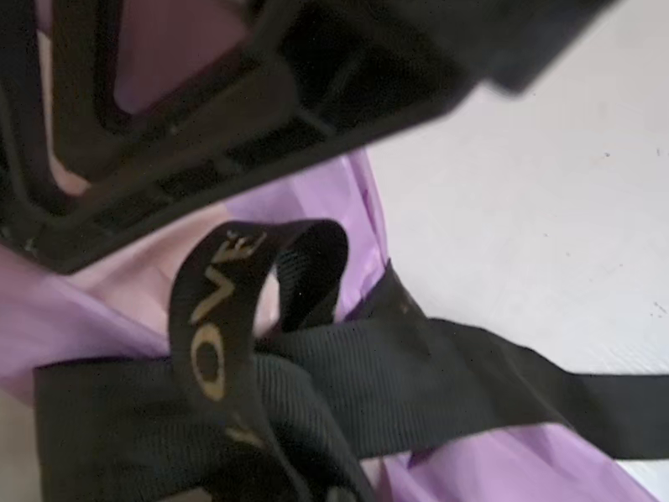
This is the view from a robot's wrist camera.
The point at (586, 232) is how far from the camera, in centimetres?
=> 21.8cm.
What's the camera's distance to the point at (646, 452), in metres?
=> 0.186m.
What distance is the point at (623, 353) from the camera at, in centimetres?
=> 20.0cm.
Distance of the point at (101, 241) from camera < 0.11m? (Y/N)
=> Y.
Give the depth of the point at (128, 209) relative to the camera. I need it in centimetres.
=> 7.9cm.
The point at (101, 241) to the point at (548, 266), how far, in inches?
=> 6.6in.
